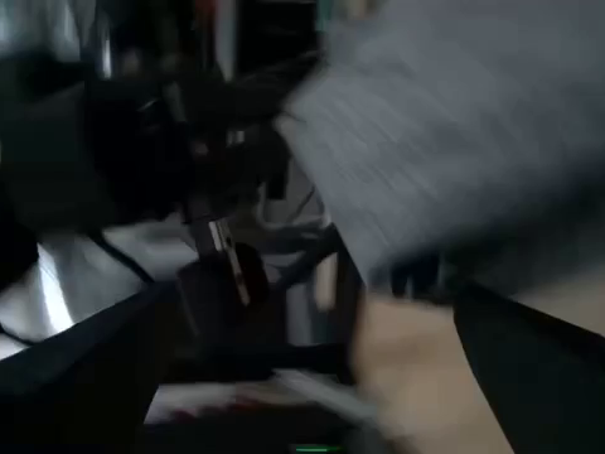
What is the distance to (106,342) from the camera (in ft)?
0.230

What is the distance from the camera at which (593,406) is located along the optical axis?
6.8 cm

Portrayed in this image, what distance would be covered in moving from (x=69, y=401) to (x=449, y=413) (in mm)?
388

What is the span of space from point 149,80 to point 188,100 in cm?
1.8

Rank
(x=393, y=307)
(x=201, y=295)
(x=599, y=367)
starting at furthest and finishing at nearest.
(x=393, y=307), (x=201, y=295), (x=599, y=367)

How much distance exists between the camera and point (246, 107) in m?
0.191

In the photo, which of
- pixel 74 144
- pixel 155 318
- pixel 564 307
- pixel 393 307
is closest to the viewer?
pixel 155 318

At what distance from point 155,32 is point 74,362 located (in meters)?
0.202

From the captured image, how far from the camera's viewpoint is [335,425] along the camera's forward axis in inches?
21.22

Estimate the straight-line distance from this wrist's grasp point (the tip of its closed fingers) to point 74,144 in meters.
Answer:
0.117

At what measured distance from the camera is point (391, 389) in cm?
49.3

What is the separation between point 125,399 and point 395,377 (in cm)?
45.4

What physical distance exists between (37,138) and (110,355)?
122mm

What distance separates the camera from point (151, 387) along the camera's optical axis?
90mm

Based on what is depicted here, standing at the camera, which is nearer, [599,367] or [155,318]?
[599,367]

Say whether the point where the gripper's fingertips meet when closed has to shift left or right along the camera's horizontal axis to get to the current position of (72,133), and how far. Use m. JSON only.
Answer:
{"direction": "left", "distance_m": 0.094}

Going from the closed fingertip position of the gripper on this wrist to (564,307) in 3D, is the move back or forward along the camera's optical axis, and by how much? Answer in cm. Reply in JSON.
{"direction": "forward", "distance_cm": 14.8}

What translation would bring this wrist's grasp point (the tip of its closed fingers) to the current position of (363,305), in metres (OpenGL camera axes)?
(0.078, -0.089, -0.461)

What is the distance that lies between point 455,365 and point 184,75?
0.324 meters

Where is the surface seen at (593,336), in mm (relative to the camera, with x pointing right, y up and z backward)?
(53, -20, -78)

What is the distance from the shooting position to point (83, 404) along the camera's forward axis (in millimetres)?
64

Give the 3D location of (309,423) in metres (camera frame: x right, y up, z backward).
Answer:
(0.008, -0.258, -0.541)

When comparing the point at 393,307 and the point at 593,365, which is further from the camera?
the point at 393,307

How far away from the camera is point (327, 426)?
538 millimetres

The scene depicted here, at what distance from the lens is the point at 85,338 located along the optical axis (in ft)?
0.234

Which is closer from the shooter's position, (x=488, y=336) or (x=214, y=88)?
(x=488, y=336)

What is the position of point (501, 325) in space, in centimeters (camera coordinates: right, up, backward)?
(4.2, -2.1, -8.9)
